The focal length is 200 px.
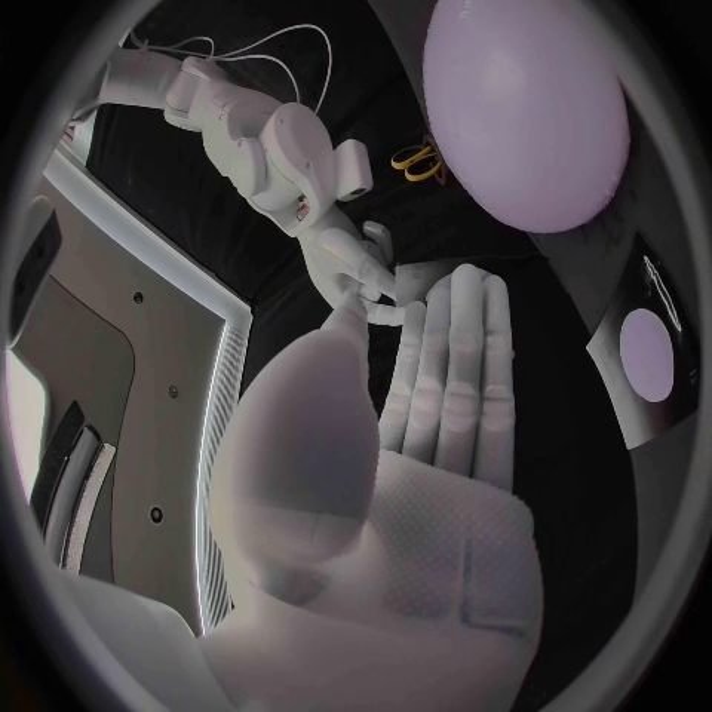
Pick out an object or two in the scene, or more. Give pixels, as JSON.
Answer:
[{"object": "dark packet", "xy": [648, 358]}, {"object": "pale lilac balloon", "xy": [528, 104]}, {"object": "yellow-handled scissors", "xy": [420, 162]}]

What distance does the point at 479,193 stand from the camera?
4.35 inches

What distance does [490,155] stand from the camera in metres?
0.081
